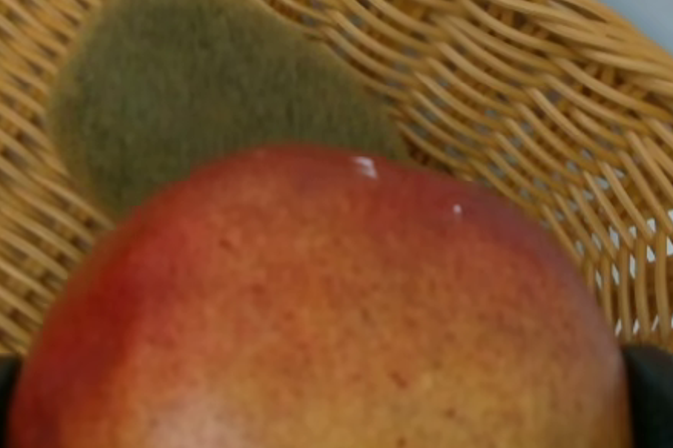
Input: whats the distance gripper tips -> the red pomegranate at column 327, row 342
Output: Measured from the fingertips, the red pomegranate at column 327, row 342 is 3.4cm away.
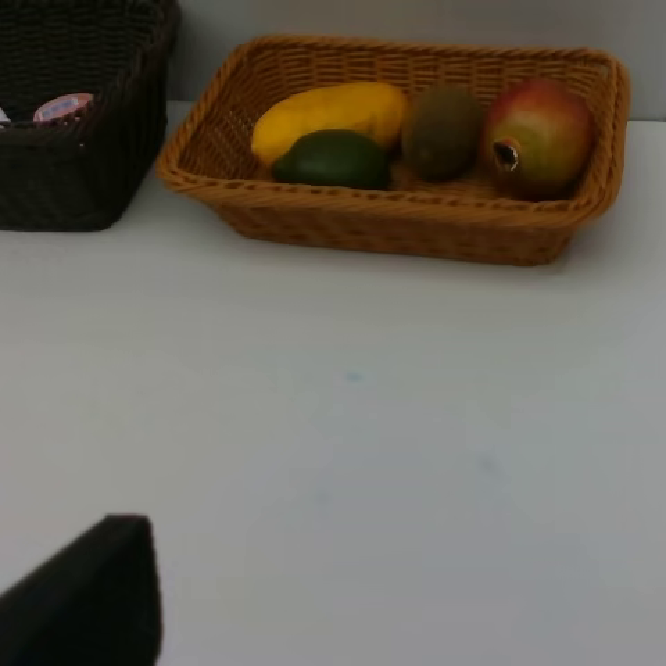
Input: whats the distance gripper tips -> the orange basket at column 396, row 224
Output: Measured from the fingertips, the orange basket at column 396, row 224 is 43.2cm away.
